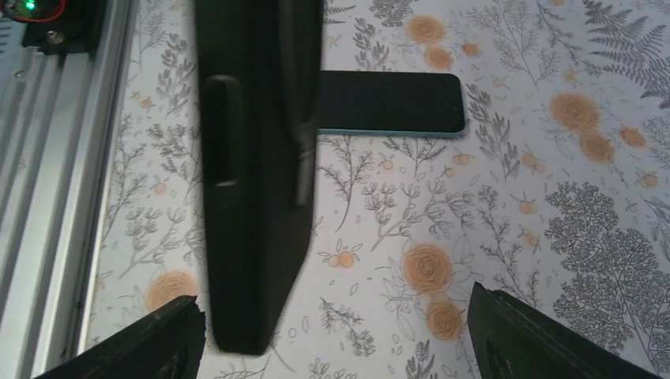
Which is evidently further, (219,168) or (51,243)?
(51,243)

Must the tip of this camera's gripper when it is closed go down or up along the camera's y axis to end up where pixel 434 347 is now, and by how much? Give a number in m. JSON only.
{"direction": "down", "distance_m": 0.081}

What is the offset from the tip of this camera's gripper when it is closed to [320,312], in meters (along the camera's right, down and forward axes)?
(-0.014, 0.058, 0.165)

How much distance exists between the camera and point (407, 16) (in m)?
0.38

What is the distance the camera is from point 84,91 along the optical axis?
0.34 metres

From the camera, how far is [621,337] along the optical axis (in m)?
0.25

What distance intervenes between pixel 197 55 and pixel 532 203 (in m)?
0.31

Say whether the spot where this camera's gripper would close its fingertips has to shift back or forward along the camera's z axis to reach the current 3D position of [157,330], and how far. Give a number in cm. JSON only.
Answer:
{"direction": "back", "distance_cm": 2.1}

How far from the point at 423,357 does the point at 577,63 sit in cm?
33.5

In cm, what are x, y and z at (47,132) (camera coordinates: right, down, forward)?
(-27.2, -5.7, 31.6)

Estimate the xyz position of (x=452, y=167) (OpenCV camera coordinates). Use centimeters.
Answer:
(10.5, -2.2, 30.6)

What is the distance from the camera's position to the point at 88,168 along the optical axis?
0.30 metres

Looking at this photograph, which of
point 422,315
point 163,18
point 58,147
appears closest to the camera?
point 422,315

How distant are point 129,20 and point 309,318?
1.229ft

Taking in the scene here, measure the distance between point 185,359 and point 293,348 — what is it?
0.588ft

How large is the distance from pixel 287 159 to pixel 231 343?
0.135 ft

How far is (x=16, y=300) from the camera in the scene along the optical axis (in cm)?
25.9

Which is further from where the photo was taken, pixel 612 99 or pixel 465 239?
pixel 612 99

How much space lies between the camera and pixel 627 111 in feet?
1.08

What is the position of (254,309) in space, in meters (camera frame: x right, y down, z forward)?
(-0.017, 0.024, 0.068)

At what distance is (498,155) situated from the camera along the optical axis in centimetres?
31.1

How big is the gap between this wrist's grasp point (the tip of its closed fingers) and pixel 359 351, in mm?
176

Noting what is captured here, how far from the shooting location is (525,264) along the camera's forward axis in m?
0.27

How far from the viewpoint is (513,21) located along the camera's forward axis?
1.227ft

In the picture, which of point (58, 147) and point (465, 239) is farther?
point (58, 147)

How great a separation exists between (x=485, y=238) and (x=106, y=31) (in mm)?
437

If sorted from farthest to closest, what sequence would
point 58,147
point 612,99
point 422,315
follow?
point 612,99, point 58,147, point 422,315
